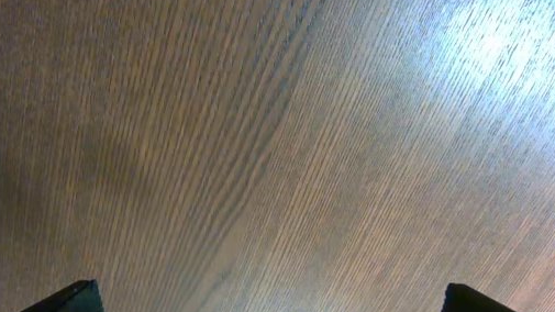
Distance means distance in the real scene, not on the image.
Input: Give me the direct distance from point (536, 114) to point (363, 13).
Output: Around 12.3 centimeters.
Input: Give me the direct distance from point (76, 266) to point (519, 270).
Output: Around 29.4 centimeters.
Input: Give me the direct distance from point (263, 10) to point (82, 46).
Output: Around 8.2 centimeters.
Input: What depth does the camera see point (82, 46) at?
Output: Around 15.7 centimeters.
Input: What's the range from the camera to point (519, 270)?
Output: Around 25.5 centimeters.
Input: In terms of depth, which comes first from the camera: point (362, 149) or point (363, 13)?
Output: Point (363, 13).
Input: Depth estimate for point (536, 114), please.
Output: Around 20.9 centimeters.
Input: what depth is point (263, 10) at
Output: Around 16.5 centimeters.
